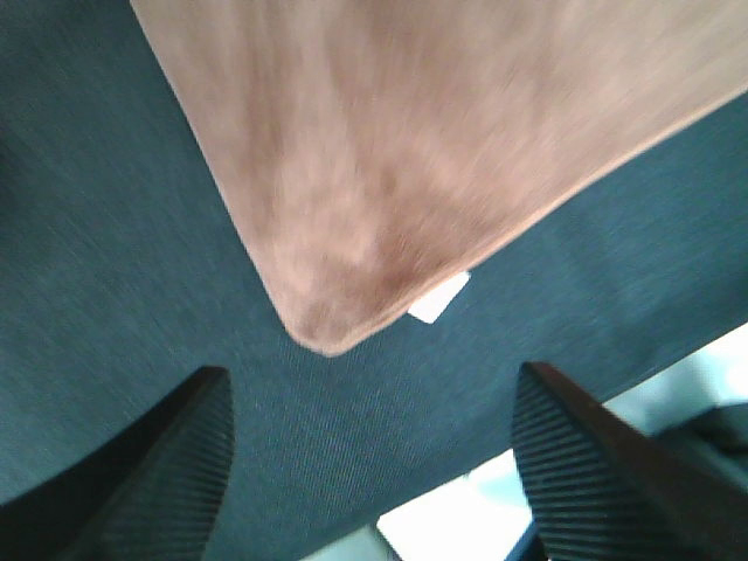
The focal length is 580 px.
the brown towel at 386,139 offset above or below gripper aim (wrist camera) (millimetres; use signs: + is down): -32
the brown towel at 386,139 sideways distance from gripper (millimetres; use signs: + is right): 8
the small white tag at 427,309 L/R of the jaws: right
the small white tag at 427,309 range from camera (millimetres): 275
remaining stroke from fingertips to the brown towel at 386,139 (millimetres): 142
